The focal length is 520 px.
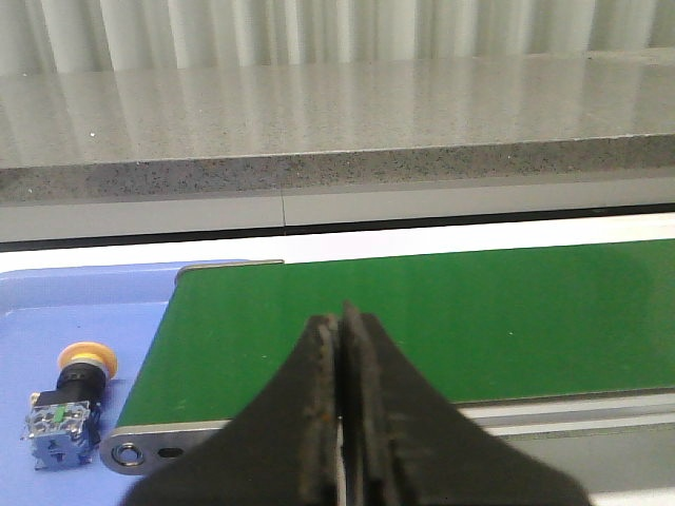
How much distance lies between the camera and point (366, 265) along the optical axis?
0.38 meters

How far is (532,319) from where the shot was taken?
30.8cm

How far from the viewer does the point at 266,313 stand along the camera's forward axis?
32.8cm

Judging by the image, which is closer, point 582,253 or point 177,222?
point 582,253

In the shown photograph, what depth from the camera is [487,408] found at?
0.824ft

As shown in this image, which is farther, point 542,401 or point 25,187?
point 25,187

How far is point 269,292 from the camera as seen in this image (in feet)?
1.15

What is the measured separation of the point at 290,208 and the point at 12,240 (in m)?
0.30

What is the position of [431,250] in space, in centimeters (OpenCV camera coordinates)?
(9.5, 2.1, 52.3)

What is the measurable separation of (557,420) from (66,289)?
0.40 metres

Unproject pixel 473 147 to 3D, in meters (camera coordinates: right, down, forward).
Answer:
(0.140, -0.086, 0.538)

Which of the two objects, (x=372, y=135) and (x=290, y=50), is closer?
(x=372, y=135)

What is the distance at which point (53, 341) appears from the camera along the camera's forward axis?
16.42 inches

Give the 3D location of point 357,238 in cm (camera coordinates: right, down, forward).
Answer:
(2.0, 1.0, 55.6)

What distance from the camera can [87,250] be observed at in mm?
558

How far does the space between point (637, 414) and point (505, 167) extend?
332 mm

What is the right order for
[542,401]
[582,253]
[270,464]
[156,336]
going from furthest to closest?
[582,253] → [156,336] → [542,401] → [270,464]

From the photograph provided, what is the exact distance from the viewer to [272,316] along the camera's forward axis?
1.067ft

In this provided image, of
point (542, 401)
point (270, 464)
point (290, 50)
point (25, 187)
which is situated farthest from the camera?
point (290, 50)

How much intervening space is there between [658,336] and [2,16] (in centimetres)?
115.6

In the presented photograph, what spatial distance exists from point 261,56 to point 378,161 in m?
0.61

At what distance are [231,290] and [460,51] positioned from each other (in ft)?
2.84

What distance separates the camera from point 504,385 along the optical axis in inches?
10.28
